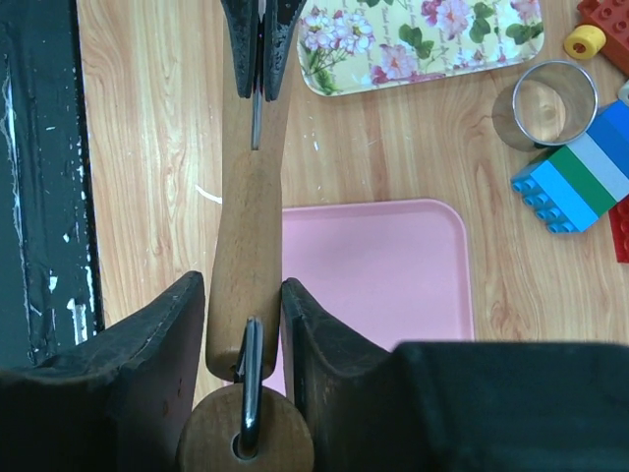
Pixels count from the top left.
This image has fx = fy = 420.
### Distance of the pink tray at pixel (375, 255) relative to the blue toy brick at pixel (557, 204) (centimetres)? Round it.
15 cm.

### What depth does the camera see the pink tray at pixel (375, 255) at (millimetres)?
381 mm.

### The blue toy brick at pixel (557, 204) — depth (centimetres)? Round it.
35 cm.

